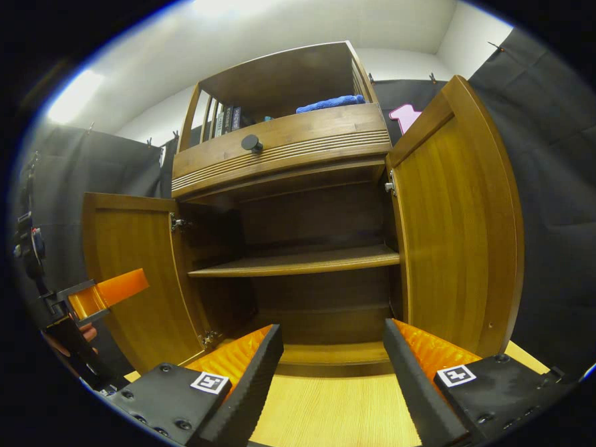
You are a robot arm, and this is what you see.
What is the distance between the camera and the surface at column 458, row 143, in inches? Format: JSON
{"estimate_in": 6.7}
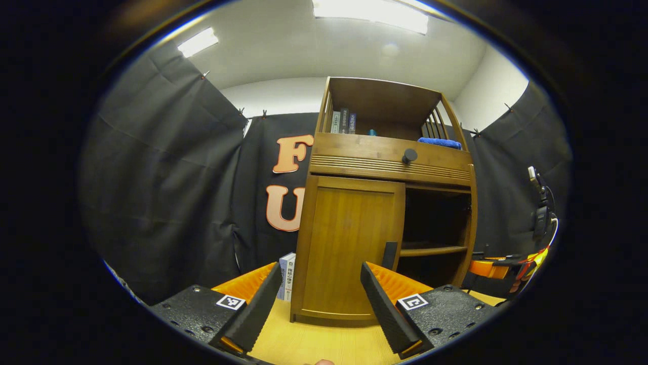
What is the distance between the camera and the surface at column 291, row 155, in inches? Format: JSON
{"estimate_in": 41.8}
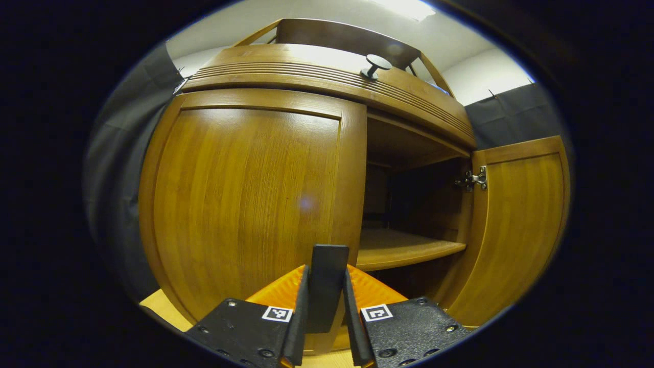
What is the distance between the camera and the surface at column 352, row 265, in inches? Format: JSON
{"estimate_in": 6.2}
